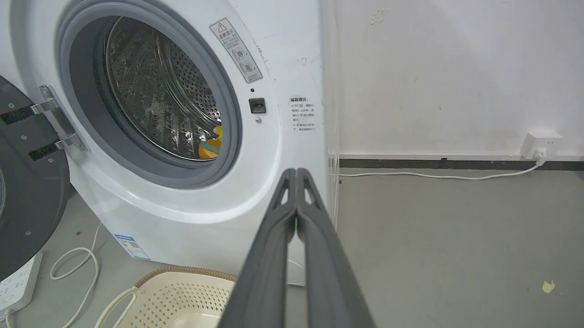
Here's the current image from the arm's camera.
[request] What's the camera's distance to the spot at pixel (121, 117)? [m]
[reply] 0.481
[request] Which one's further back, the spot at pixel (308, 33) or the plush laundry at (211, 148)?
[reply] plush laundry at (211, 148)
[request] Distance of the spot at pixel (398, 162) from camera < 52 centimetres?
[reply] nope
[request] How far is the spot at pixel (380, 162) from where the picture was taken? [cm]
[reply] 88.9
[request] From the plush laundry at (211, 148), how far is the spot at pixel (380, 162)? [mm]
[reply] 648
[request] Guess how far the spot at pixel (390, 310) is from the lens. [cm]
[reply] 49.4
